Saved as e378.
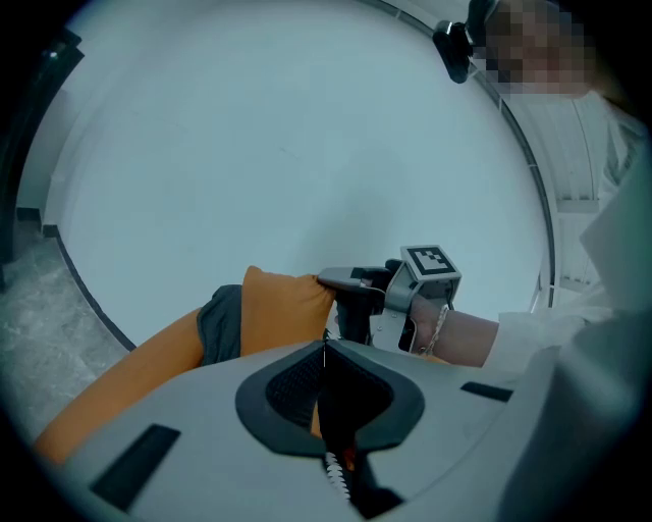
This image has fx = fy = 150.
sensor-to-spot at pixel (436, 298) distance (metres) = 0.180
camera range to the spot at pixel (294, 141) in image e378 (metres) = 0.370
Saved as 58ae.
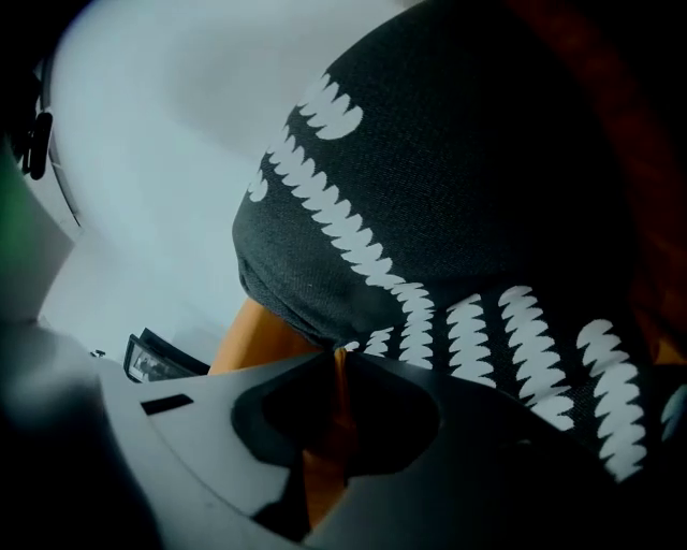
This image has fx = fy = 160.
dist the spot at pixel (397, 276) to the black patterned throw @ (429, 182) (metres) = 0.098
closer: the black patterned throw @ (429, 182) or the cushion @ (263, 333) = black patterned throw
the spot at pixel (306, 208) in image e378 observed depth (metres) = 0.396
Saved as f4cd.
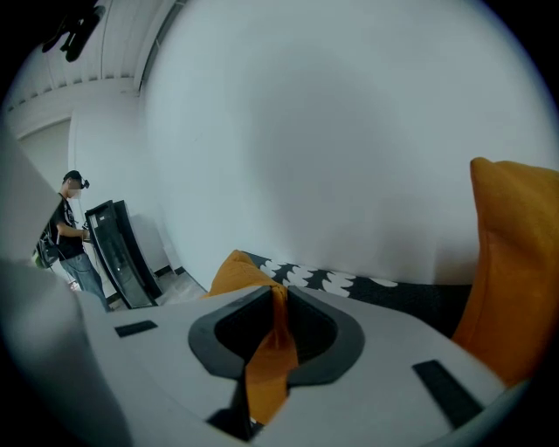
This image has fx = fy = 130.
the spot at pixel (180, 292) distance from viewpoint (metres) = 1.132
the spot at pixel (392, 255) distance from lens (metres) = 0.152
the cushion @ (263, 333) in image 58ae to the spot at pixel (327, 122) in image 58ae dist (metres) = 0.306
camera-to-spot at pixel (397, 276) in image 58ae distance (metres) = 0.171
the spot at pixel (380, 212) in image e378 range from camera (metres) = 0.438
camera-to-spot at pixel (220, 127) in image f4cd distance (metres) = 0.273
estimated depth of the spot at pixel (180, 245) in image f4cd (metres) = 0.937
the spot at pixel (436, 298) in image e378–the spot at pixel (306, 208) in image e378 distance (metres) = 0.353
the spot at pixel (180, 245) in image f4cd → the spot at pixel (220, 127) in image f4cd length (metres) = 1.041
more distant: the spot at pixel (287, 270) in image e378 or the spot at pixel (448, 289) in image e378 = spot at pixel (287, 270) in image e378
